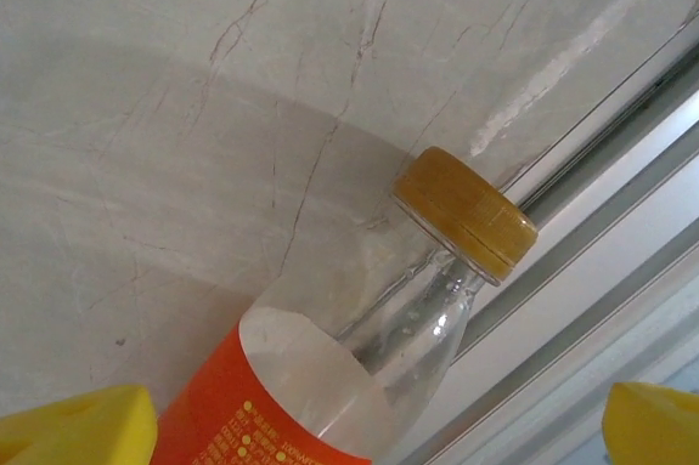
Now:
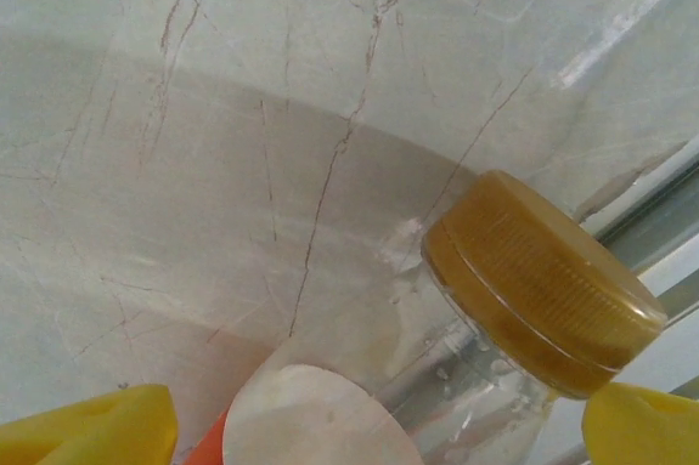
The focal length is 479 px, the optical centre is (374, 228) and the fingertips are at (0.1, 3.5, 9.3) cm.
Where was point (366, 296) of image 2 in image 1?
[337, 249]
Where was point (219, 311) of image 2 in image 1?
[219, 267]
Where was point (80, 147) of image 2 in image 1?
[132, 127]
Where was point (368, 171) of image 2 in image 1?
[346, 156]
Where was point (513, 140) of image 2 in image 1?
[444, 138]
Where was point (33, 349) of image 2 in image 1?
[44, 306]
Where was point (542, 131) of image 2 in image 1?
[463, 134]
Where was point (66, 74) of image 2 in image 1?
[133, 73]
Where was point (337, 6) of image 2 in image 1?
[334, 43]
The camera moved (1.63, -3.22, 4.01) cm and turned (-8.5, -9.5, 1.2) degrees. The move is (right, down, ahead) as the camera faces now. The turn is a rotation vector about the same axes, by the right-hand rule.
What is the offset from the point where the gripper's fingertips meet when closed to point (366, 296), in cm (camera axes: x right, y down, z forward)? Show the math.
In image 1: (337, 249)
Lens distortion: small
Without the rotation = (337, 249) rotated by (8.5, 9.5, -1.2) degrees = (416, 178)
Parallax in y = 178 − 296 = -118 px
Pixels from centre = 178 − 228 = -50 px
Depth = (focal length × move down − pixels from centre × move ahead) / parallax = (479 × (-3.22) − (-50) × 4.01) / (-118) = (-1542.38 − (-200.5)) / (-118) = -1341.88 / (-118) = 11.4 cm
Right of the camera = (x − centre x) × depth / focal length = (366 − 374) × 11.4 / 479 = -0.2 cm
Down from the camera = (y − centre y) × depth / focal length = (296 − 228) × 11.4 / 479 = 1.6 cm
Offset = (right, down, depth) − fingertips = (-0.2, 1.6, 11.4) − (0.1, 3.5, 9.3) = (-0.3, -1.9, 2.1) cm
Between the fingers? no
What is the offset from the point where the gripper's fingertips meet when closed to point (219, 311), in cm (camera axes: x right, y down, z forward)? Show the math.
In image 1: (219, 267)
Lens distortion: small
Without the rotation = (219, 267) rotated by (8.5, 9.5, -1.2) degrees = (303, 198)
Parallax in y = 198 − 311 = -113 px
Pixels from centre = 198 − 228 = -30 px
Depth = (focal length × move down − pixels from centre × move ahead) / parallax = (479 × (-3.22) − (-30) × 4.01) / (-113) = (-1542.38 − (-120.3)) / (-113) = -1422.08 / (-113) = 12.6 cm
Right of the camera = (x − centre x) × depth / focal length = (219 − 374) × 12.6 / 479 = -4.1 cm
Down from the camera = (y − centre y) × depth / focal length = (311 − 228) × 12.6 / 479 = 2.2 cm
Offset = (right, down, depth) − fingertips = (-4.1, 2.2, 12.6) − (0.1, 3.5, 9.3) = (-4.2, -1.3, 3.3) cm
Between the fingers? no
